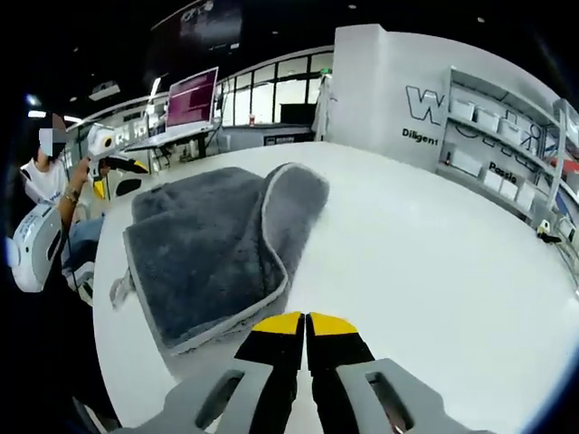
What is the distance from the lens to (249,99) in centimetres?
446.2

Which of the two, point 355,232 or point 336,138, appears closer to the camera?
point 355,232

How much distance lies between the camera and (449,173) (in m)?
1.681

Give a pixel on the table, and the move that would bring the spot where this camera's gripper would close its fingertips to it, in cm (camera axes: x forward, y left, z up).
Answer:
(434, 253), offset (12.3, -20.6, 1.0)

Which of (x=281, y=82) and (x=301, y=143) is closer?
(x=301, y=143)

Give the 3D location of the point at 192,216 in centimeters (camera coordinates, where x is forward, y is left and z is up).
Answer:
(26.8, 17.0, 1.4)

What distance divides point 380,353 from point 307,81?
4.385m

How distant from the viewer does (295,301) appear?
7.07 inches

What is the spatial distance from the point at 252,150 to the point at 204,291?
2.499ft

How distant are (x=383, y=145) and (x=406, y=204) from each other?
7.827 feet

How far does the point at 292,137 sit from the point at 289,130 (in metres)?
0.122

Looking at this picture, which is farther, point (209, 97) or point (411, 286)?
point (209, 97)

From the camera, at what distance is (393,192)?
467mm

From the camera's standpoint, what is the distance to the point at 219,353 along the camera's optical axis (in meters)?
0.122

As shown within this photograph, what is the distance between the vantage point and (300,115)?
3391mm

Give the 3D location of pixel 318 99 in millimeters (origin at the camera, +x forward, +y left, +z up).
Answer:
(2281, -270, 1797)

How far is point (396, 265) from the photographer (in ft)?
0.749

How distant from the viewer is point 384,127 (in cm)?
220.8
